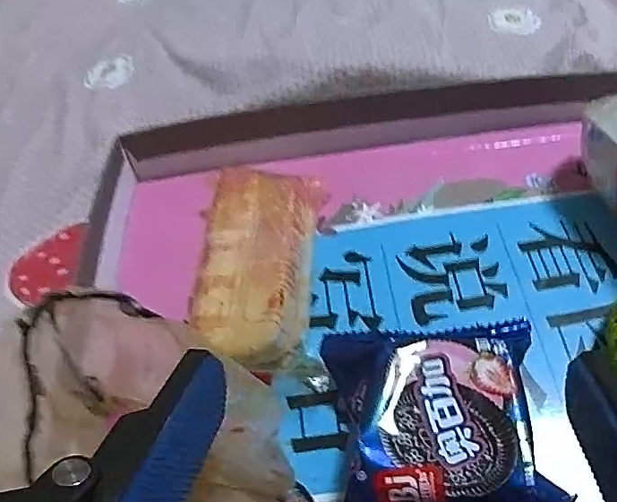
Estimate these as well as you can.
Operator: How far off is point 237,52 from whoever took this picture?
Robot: approx. 33.2 cm
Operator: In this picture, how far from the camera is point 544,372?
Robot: approx. 18.5 cm
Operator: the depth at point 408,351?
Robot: approx. 16.9 cm
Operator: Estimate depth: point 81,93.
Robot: approx. 33.4 cm
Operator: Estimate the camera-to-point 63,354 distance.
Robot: approx. 14.6 cm
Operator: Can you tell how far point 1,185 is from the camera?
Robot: approx. 29.1 cm
